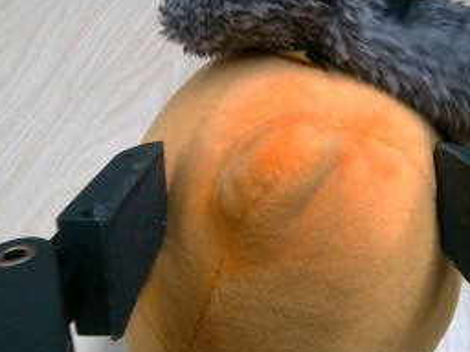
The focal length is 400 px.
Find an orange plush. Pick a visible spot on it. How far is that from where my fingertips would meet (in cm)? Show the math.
Where the fingertips would meet: at (296, 167), depth ≈ 11.4 cm
Orange plush: at (303, 274), depth ≈ 8.9 cm
Ahead = object depth − fingertip depth = 8.9 − 11.4 = -2.5 cm
Right of the fingertips ≈ 0.0 cm
Down from the fingertips ≈ 2.2 cm
Distance = √(ahead² + right² + down²) = √((-2.5)² + 0.0² + 2.2²) = 3.3 cm
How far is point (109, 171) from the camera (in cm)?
8.0
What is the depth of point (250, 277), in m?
0.090
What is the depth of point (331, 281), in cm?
8.8
